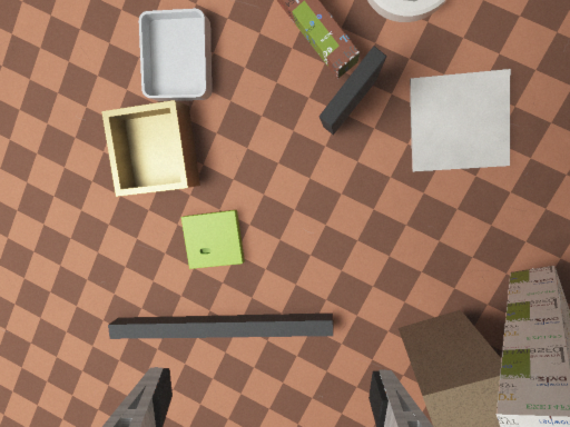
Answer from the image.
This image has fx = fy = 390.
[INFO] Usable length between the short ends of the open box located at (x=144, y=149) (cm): 8
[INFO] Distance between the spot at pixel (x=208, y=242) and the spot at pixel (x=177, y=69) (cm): 19
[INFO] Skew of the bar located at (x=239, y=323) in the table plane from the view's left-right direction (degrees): 4
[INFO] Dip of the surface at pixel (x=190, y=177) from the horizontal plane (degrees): 89
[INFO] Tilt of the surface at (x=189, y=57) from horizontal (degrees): 0
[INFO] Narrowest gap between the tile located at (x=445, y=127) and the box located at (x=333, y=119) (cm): 3
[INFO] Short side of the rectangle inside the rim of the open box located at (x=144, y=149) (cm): 7
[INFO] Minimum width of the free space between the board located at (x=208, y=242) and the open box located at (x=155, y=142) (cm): 3
